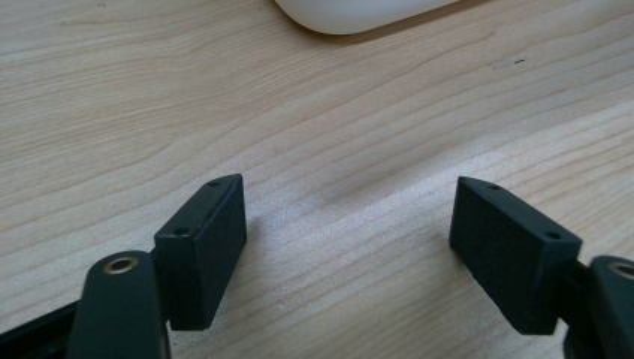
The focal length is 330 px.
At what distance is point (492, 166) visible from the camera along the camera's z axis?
4.74 inches

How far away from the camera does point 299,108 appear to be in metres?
0.133

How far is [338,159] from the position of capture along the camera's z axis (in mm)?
122

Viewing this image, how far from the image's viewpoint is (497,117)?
5.19 inches

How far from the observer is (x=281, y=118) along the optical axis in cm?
13.1

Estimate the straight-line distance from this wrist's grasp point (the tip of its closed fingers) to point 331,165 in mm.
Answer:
15

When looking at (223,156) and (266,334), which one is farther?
(223,156)

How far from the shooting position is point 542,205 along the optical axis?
0.370 feet

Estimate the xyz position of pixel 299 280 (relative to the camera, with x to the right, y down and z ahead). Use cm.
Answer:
(-0.5, 3.1, 10.1)

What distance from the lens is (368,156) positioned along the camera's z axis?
0.122 metres

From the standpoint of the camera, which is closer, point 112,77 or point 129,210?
point 129,210

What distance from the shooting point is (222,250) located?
78 mm

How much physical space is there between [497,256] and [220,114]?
0.109 meters

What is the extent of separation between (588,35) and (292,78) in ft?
0.479

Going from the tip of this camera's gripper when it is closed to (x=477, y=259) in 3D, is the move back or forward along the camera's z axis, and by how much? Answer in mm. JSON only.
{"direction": "back", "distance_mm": 33}

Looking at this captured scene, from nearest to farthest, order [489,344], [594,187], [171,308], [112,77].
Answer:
[171,308] < [489,344] < [594,187] < [112,77]

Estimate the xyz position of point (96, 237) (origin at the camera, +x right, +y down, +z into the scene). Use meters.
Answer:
(-0.073, 0.019, 0.107)

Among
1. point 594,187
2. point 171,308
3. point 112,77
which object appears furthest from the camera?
point 112,77

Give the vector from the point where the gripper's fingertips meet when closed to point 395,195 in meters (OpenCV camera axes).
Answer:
(0.018, -0.002, 0.001)

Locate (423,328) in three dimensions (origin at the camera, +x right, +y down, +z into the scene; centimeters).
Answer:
(3.1, 4.3, 9.4)

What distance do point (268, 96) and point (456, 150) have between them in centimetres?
7.9

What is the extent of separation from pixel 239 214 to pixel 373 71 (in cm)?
9.2

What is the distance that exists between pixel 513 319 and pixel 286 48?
13.5cm

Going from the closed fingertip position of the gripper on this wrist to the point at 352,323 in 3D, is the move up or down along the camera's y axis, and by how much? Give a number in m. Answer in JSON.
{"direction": "down", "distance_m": 0.035}

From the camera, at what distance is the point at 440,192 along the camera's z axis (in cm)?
11.5

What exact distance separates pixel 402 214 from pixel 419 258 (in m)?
0.015
